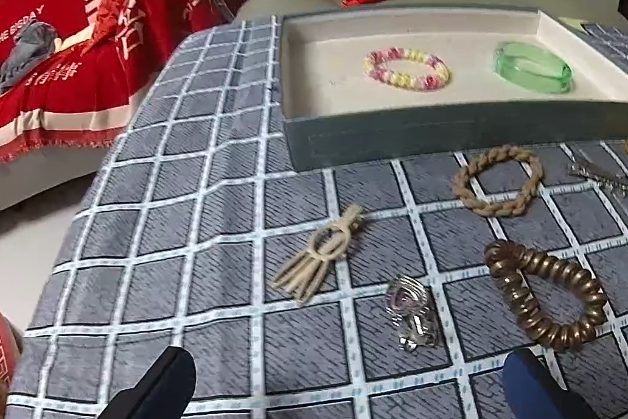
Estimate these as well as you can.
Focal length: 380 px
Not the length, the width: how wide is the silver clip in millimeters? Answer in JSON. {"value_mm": 19}
